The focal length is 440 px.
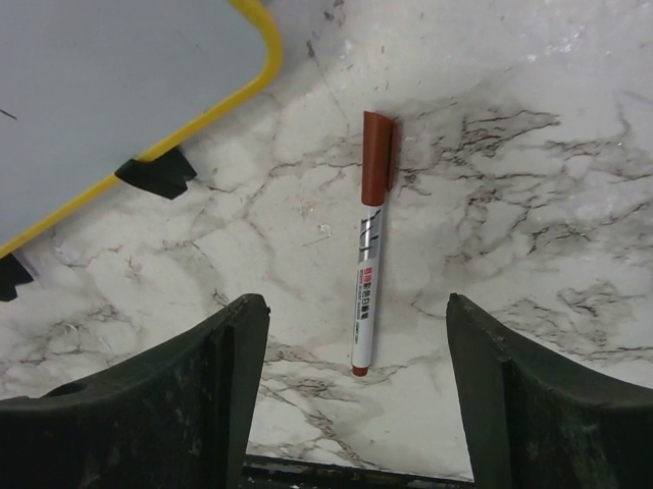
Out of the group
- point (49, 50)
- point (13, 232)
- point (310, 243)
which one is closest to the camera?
point (49, 50)

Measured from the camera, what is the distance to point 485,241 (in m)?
0.201

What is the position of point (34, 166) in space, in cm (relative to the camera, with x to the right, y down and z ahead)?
(-13.0, -3.5, 21.1)

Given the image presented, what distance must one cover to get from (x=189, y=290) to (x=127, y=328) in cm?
6.6

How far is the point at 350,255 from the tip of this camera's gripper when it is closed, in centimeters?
8.1

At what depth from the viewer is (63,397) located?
0.226ft

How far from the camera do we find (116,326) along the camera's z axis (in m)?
0.313

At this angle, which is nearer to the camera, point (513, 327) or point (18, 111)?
point (18, 111)

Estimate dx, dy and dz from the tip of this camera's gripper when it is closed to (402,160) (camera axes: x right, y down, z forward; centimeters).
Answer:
(2.5, -5.9, 5.3)

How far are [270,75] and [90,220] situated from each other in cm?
16.8

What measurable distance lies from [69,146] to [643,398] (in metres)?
0.222

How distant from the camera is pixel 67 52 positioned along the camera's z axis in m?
0.158

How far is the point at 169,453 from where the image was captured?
81 mm

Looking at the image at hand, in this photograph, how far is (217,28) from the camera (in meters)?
0.156

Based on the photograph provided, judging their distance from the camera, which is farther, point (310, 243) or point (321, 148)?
point (310, 243)

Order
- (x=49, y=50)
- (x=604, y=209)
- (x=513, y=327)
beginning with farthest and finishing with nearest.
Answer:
(x=513, y=327) → (x=604, y=209) → (x=49, y=50)

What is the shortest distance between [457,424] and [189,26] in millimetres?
232

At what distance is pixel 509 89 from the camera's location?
17.5 centimetres

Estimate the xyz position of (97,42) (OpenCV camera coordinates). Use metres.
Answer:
(-0.076, -0.068, 0.156)

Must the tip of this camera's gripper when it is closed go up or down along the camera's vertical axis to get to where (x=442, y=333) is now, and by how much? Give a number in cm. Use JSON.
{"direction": "down", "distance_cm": 2.7}

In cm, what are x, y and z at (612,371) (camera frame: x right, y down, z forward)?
(13.9, 6.2, 20.0)

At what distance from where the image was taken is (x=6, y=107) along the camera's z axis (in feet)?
0.583

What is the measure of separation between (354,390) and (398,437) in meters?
0.040

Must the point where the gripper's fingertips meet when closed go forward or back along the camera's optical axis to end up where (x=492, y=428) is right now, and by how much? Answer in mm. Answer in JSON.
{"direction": "back", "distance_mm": 60}

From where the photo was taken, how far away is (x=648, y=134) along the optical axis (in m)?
0.162

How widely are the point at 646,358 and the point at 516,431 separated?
0.170 m

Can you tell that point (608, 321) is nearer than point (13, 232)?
Yes
